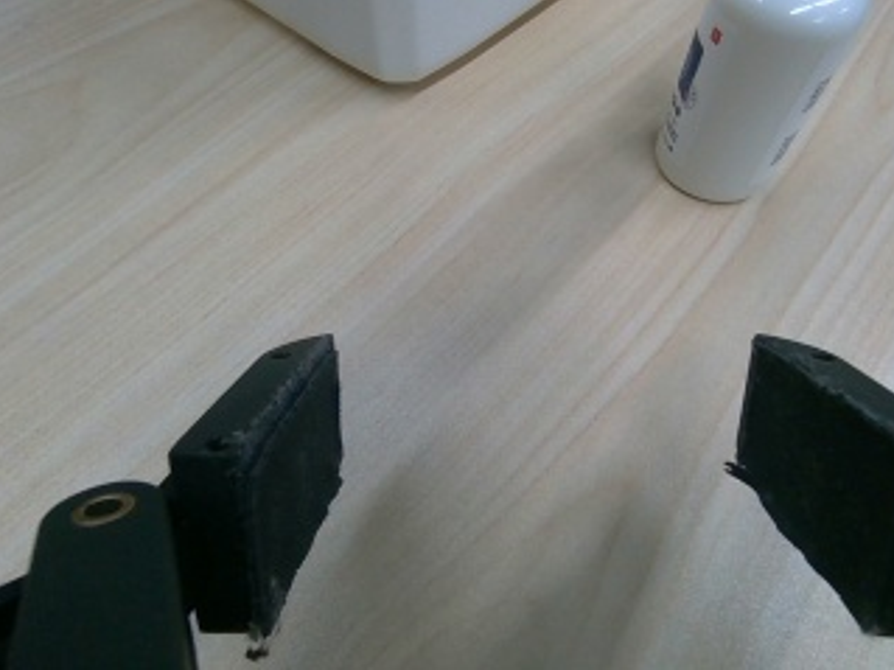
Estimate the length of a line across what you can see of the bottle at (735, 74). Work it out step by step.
Physical size ≈ 2.9 cm
Edges: (691, 52), (809, 111)
Size in pixels = √((809 − 691)² + (111 − 52)²) = 132 px
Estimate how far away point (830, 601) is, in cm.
11.4
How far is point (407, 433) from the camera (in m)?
0.127
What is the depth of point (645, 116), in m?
0.173
